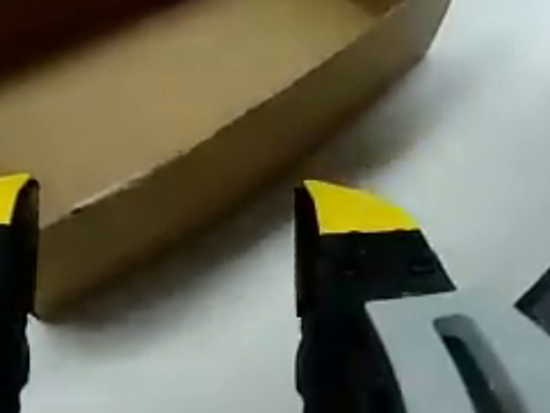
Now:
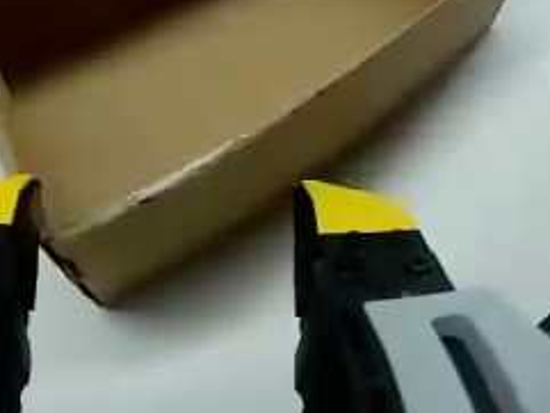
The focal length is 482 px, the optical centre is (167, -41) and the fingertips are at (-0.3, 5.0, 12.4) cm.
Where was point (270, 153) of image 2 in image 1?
[198, 172]
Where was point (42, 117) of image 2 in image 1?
out of view
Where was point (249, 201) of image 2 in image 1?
[181, 219]
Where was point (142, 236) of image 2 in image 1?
[77, 249]
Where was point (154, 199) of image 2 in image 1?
[85, 212]
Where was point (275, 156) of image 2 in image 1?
[203, 174]
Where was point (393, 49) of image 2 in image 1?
[324, 71]
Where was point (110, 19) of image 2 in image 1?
[50, 36]
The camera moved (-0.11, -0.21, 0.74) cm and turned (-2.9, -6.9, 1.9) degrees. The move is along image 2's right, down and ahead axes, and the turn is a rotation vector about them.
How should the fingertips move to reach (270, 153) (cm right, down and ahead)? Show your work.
Same point in image 1: (198, 172)
Lens distortion: too large to triangulate
Depth: about 15.7 cm
Right of the camera: about 3.6 cm
Down from the camera: about 6.8 cm
From the fingertips = (right, down, depth) - fingertips = (3.6, 6.8, 15.7) - (-0.3, 5.0, 12.4) = (3.9, 1.8, 3.3) cm
Between the fingers? no
